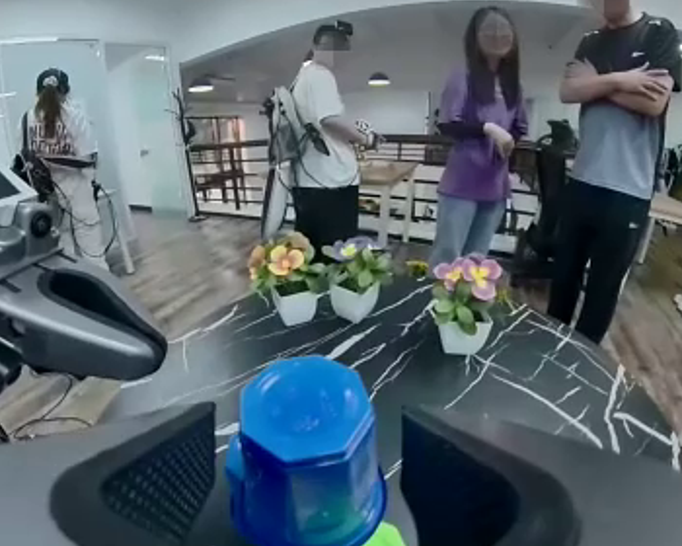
- How far is the surface at (347,433) from where the picture was taken in metres? No need to be exact.
- roughly 0.1 m
- How far apart are the surface at (341,4) and the blue cup at pixel (304,461) in real space, point to point in metres? No need to be exact.
- roughly 3.0 m
- how far is the surface at (174,320) from the surface at (304,20) in real life
Measure in metres. No need to be exact.
- roughly 2.8 m
- which one closer to camera, the blue cup at pixel (304,461) or the surface at (186,73)?
- the blue cup at pixel (304,461)
